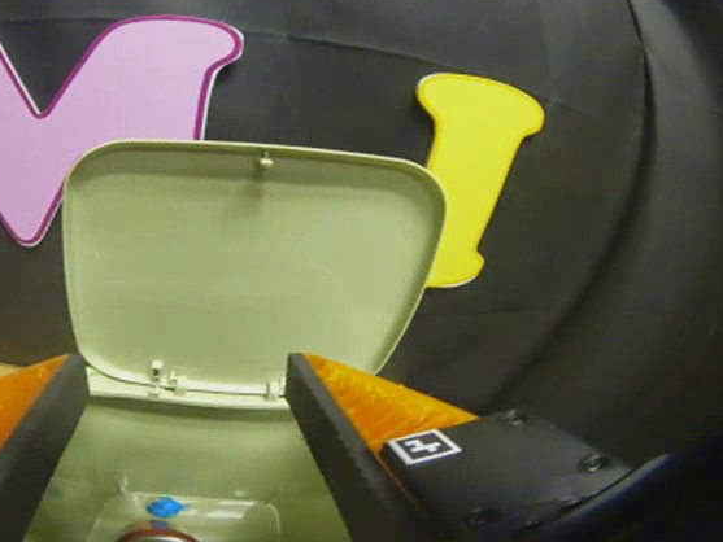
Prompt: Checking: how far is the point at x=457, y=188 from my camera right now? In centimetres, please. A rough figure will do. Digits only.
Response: 46

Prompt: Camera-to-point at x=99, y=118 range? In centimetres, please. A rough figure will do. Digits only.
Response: 27

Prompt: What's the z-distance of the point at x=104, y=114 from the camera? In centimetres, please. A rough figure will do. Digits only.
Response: 27

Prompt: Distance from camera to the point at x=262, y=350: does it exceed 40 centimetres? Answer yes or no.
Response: no

